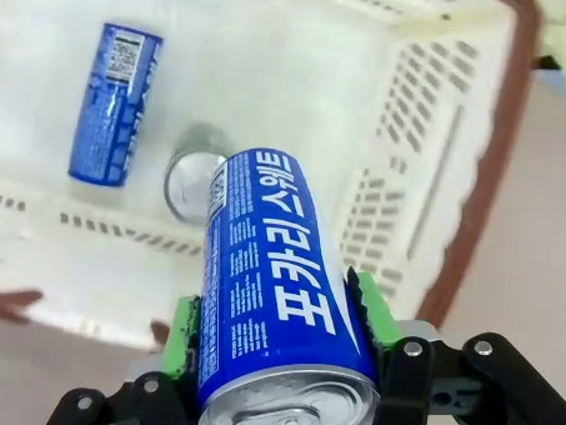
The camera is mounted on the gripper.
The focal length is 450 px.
Operator: Please tell me whether the upright silver-topped can located at (189, 180) or the open Shopping basket located at (500, 139) is farther from the camera. Tell me briefly.
Robot: The upright silver-topped can lies farther out.
Operator: Which is the closer of the two, the spot at (225, 395) or the spot at (51, 110)? Tell me briefly.
Robot: I'd say the spot at (225, 395).
Operator: Find the distance between the spot at (209, 410) and the camera. Report lengths in m. Tell me briefly.
Robot: Its depth is about 0.100 m.
